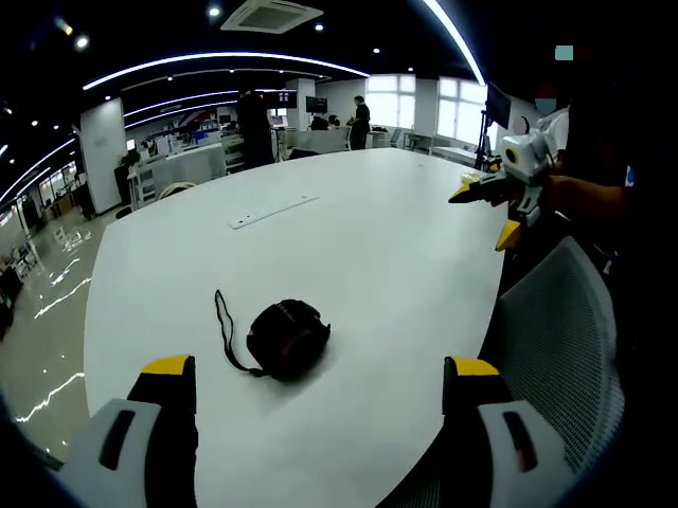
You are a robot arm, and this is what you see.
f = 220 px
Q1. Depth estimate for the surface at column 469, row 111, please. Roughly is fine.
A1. 375 cm

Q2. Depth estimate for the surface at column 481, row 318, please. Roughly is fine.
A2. 30 cm

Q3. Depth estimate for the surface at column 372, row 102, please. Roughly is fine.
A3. 546 cm

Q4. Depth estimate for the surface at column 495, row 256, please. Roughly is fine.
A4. 44 cm

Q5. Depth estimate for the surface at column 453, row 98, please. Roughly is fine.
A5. 388 cm

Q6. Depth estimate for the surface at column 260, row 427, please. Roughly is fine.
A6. 18 cm

